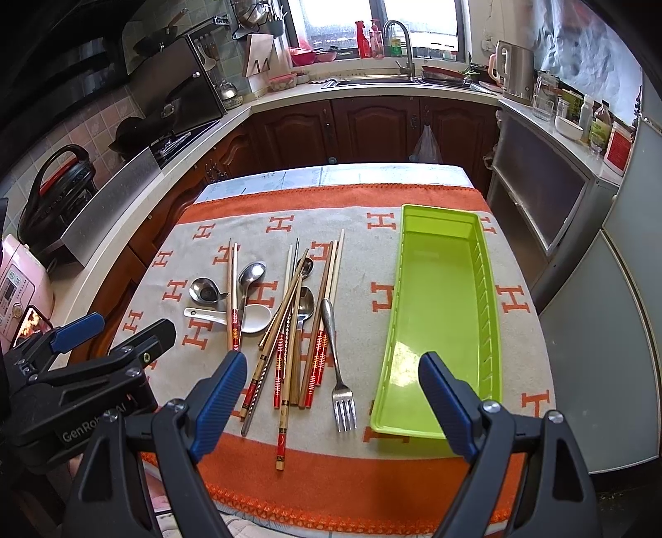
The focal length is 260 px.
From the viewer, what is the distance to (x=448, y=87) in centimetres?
73.9

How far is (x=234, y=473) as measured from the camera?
0.659 ft

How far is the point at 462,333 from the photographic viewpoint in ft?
0.862

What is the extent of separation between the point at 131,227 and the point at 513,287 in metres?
0.715

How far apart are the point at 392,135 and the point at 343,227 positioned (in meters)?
0.799

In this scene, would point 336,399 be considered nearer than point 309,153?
Yes

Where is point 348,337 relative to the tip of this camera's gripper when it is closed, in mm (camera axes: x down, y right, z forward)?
(23, 18, 158)

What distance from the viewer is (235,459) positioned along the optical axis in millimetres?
211

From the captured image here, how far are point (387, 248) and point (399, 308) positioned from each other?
10.6 centimetres

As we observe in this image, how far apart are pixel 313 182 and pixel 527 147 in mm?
786

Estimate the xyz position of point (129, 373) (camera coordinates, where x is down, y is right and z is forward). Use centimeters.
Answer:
(3.6, -8.1, 7.3)

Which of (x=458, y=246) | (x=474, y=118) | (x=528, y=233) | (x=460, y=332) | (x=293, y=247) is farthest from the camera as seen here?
(x=474, y=118)

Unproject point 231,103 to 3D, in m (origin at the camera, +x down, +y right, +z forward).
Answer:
(-0.862, -0.477, 0.898)

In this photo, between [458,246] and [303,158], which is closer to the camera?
[458,246]

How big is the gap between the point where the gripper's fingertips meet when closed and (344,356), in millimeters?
150

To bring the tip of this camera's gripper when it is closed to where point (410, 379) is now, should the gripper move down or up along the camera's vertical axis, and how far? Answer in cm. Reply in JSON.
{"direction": "down", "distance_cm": 6.2}

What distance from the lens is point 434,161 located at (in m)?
0.942

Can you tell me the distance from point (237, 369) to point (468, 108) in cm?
117.6

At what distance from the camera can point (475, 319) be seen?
0.885 ft

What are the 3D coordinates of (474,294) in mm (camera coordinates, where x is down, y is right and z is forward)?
(12, 185, 290)

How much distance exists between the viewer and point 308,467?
0.202 metres

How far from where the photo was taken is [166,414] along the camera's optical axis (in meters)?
0.066

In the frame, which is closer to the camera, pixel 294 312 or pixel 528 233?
pixel 294 312

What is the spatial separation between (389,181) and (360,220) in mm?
149

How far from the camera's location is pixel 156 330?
123 millimetres

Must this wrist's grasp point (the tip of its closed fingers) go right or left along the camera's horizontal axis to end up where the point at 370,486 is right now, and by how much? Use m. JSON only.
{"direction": "right", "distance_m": 0.035}

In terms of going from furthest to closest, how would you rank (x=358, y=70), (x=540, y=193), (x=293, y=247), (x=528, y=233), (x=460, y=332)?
(x=358, y=70), (x=528, y=233), (x=540, y=193), (x=293, y=247), (x=460, y=332)
